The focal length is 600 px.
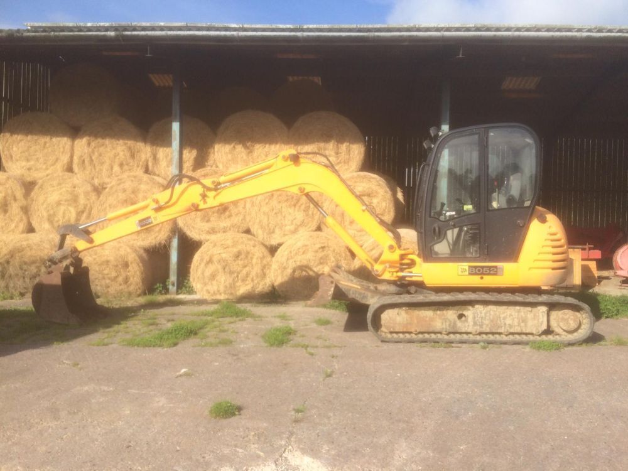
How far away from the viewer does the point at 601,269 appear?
42.3 feet

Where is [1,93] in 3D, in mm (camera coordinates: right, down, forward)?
(-6023, -2742, 11539)

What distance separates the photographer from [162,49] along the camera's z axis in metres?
9.49

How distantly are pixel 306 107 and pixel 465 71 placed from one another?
9.54 ft

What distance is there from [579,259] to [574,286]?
0.42 m

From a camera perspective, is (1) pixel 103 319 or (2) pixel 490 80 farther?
(2) pixel 490 80

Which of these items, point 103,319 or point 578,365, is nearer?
point 578,365

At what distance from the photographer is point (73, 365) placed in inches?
217

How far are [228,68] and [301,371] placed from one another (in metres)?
6.97

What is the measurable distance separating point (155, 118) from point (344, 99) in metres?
4.20

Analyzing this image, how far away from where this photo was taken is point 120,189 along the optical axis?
9.38 meters

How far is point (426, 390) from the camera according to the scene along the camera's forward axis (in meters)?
4.79

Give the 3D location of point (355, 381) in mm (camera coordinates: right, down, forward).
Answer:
(350, 1225, 5020)

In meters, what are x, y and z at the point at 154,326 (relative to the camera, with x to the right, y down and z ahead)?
(-1.93, 1.10, 7.25)

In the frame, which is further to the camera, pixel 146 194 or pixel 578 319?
pixel 146 194

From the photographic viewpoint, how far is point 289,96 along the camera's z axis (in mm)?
11211

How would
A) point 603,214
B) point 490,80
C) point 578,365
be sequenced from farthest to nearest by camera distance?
1. point 603,214
2. point 490,80
3. point 578,365

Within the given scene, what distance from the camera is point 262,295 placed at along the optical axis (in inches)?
366

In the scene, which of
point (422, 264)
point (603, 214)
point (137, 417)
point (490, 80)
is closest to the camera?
point (137, 417)

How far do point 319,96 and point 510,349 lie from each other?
660 centimetres

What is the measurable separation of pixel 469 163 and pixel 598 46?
4158 millimetres

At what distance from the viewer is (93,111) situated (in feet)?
33.8

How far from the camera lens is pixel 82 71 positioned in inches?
407
